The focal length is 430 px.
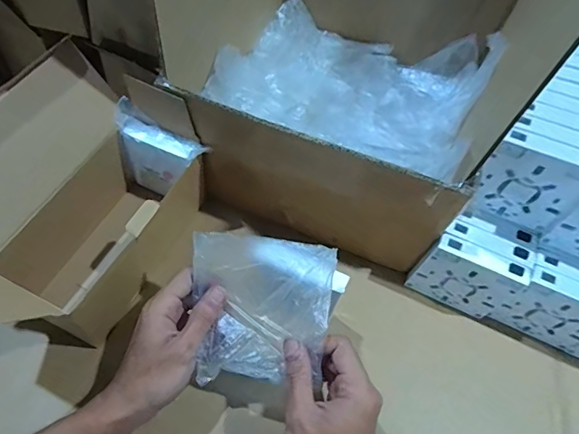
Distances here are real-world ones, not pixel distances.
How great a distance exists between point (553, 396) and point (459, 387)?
9.4 centimetres

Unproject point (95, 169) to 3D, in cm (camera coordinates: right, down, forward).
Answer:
(-20.3, -4.9, 42.7)

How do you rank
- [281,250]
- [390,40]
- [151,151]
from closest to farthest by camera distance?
1. [281,250]
2. [151,151]
3. [390,40]

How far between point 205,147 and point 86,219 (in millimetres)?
154

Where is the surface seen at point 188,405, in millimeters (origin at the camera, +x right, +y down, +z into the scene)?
(-97, 178, 383)

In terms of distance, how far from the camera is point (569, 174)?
1.291 feet

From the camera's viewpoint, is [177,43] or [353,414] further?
[177,43]

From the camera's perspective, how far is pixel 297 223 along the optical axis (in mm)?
502

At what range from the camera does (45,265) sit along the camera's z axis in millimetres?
410

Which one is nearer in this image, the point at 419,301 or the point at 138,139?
the point at 138,139

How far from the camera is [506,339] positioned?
47.8 centimetres

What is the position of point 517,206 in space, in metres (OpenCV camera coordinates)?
(0.216, -0.008, 0.438)

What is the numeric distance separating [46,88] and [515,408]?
54.7 cm

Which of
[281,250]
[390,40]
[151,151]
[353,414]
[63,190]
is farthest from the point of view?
[390,40]

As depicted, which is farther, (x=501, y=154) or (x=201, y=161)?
(x=201, y=161)

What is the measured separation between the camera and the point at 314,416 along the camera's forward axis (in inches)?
12.20

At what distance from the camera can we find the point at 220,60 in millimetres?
478

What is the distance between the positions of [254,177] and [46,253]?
8.94 inches

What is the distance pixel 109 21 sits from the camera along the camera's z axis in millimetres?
461

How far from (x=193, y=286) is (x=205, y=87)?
0.757 feet

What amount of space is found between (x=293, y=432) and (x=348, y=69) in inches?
16.42

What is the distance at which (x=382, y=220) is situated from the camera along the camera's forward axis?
446 mm

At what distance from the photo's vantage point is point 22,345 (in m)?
0.389
